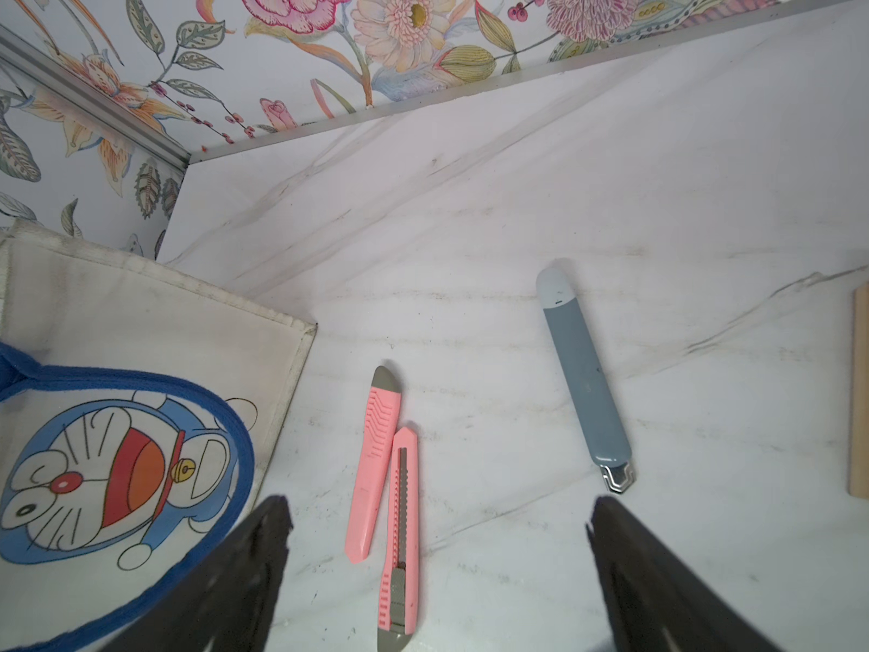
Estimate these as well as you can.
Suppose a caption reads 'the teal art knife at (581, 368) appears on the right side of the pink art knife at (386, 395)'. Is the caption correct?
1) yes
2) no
1) yes

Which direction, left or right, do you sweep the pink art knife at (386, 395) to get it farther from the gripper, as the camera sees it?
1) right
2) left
2) left

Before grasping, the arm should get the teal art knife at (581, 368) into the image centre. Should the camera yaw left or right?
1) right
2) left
1) right

